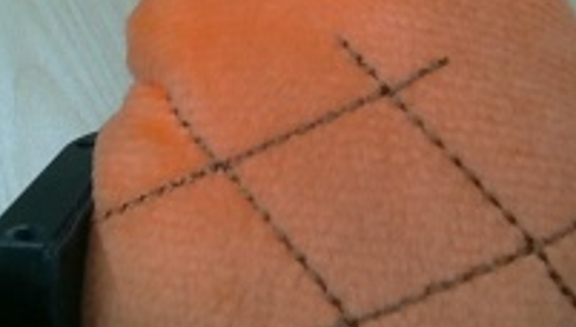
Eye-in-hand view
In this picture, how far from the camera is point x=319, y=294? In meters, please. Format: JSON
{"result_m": 0.067}
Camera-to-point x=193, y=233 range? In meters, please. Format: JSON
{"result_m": 0.068}
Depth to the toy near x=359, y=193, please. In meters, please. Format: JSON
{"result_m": 0.067}
